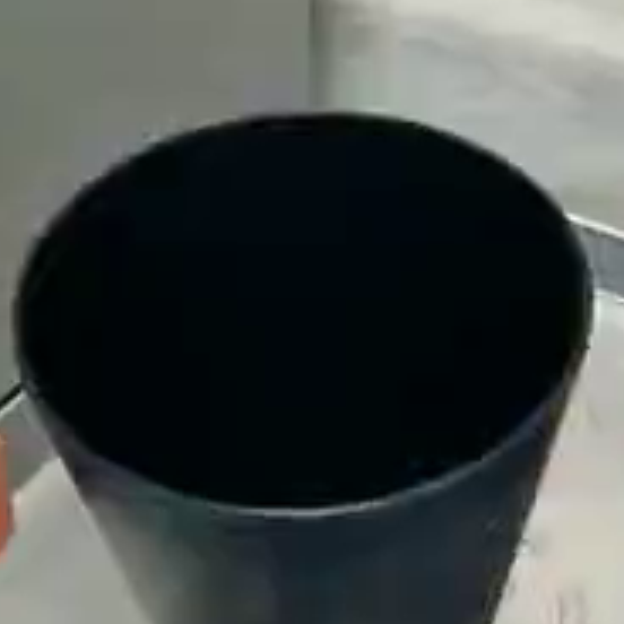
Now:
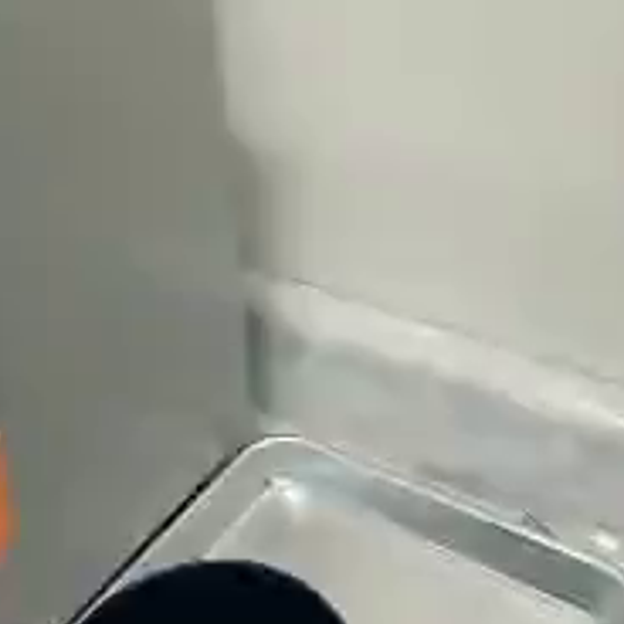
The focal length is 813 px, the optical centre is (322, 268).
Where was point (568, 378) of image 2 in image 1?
out of view
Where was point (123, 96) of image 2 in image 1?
out of view
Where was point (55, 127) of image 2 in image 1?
out of view
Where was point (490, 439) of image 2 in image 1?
[616, 136]
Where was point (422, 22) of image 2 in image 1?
out of view
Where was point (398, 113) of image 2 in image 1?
out of view
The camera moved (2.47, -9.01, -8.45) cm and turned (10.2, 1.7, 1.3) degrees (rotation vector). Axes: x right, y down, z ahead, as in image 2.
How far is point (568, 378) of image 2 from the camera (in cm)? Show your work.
Same point in image 1: out of view, so can't triangulate
Estimated depth ≈ 43.1 cm
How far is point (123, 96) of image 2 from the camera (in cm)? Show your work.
Same point in image 1: out of view, so can't triangulate
Estimated depth ≈ 32.7 cm
